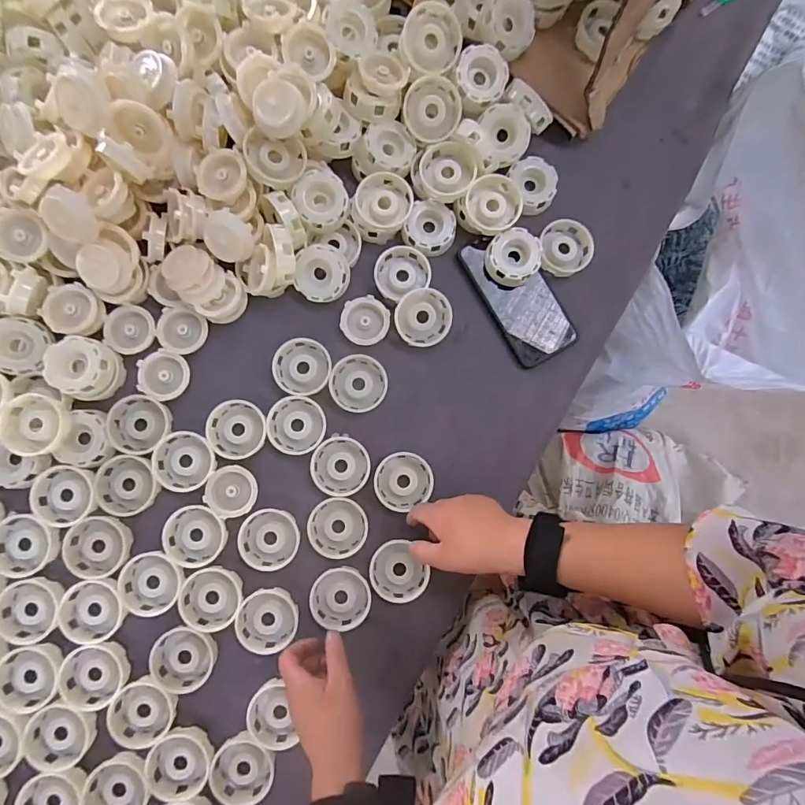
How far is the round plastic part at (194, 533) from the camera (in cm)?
47.7
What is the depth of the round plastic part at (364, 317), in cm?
50.1
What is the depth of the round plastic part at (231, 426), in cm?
48.8
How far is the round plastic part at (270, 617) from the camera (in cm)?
46.4
